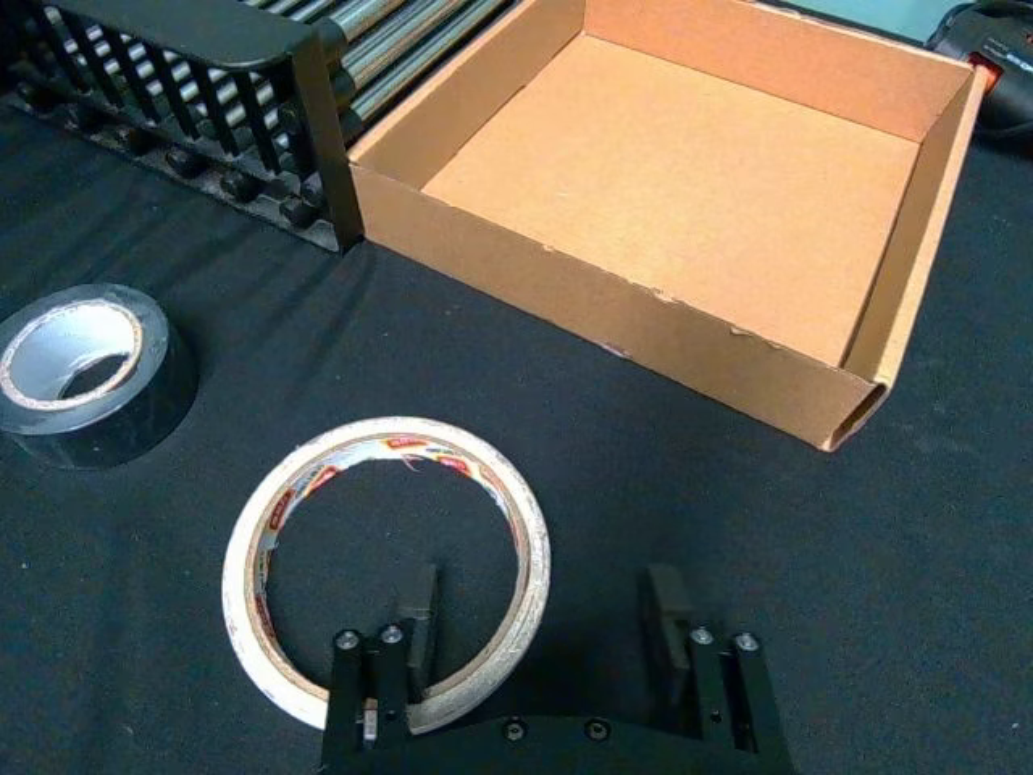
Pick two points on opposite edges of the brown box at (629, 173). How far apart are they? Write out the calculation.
True span ≈ 20.1 cm
Edges: (404, 102), (929, 268)
Apparent span = √((929 − 404)² + (268 − 102)²) = 551 px
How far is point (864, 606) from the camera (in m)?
0.186
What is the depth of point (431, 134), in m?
0.271
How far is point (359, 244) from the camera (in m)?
0.263
